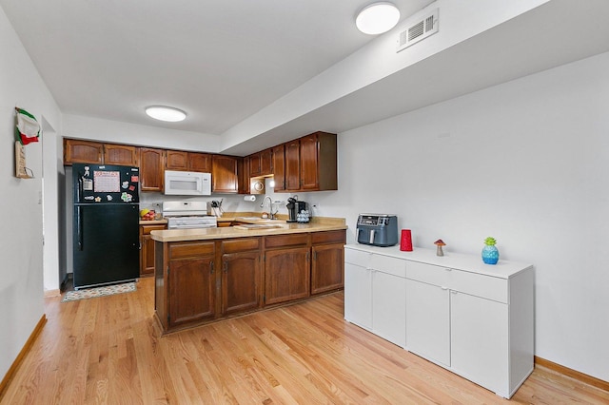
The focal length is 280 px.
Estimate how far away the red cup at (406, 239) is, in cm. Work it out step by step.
Opposite edges: (406, 228), (406, 251)
Physical size ≈ 20.7 cm
Size in pixels = 251 - 228 = 23 px
Distance = focal length × physical size / size in pixels = 280 × 20.7 / 23 = 252.0 cm
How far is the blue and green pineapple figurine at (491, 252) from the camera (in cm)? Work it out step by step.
Opposite edges: (490, 236), (490, 264)
Physical size ≈ 20.4 cm
Size in pixels = 264 - 236 = 28 px
Distance = focal length × physical size / size in pixels = 280 × 20.4 / 28 = 204.0 cm
